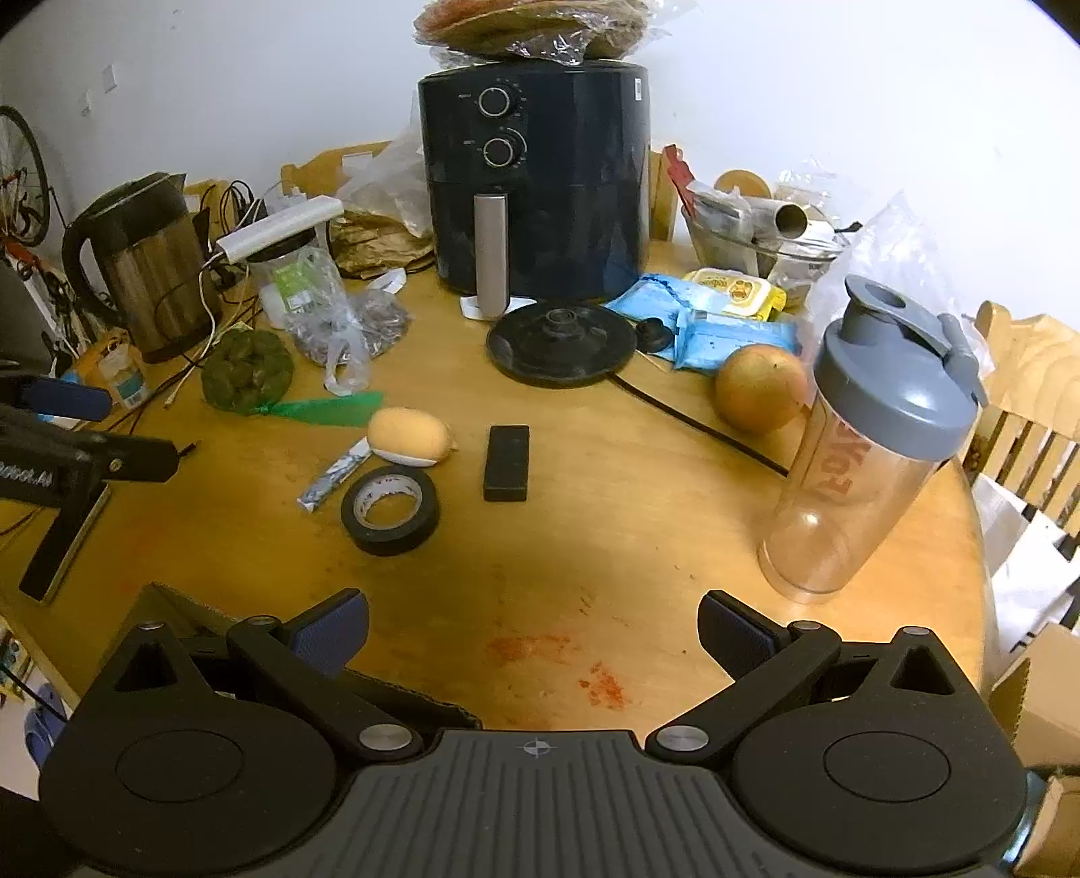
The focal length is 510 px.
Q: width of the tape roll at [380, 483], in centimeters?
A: Approx. 6.9 centimeters
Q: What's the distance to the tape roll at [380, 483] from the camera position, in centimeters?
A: Approx. 35.8 centimeters
